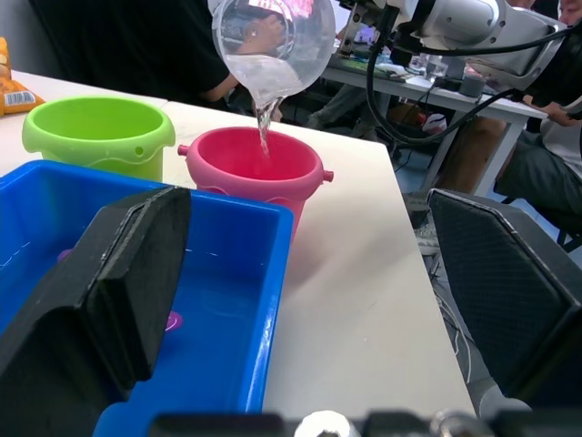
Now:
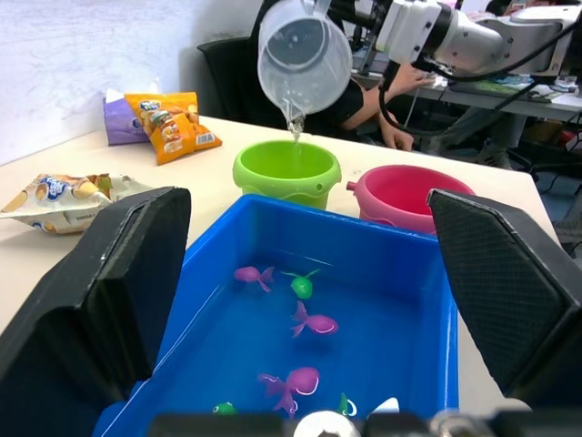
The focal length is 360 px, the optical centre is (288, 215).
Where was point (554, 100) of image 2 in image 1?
[408, 80]
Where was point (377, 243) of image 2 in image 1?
[208, 216]
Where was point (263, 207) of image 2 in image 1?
[58, 176]
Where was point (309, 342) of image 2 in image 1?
hidden
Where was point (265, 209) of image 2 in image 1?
[63, 180]
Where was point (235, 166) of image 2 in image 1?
[26, 125]
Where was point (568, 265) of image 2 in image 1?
on the gripper
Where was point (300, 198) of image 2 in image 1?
[114, 164]
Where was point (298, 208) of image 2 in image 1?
[107, 177]
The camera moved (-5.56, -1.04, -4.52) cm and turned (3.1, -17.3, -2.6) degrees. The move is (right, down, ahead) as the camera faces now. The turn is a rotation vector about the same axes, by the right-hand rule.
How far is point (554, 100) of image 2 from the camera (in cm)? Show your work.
Match in image 1: (408, 80)
Lens distortion: too large to triangulate
Estimated depth ≈ 101.9 cm
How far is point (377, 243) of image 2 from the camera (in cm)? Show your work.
Match in image 1: (208, 216)
Lens distortion: small
Corrected for the turn = (208, 216) rotated by (-3.1, 17.3, 2.6) degrees = (318, 234)
Parallax in x = 318 − 377 = -59 px
Pixels from centre = 318 − 288 = 30 px
Depth = (focal length × move right − pixels from centre × move ahead) ÷ parallax = (360 × (-5.56) − 30 × (-4.52)) ÷ (-59) = (-2001.6 − (-135.6)) ÷ (-59) = -1866 ÷ (-59) = 31.6 cm
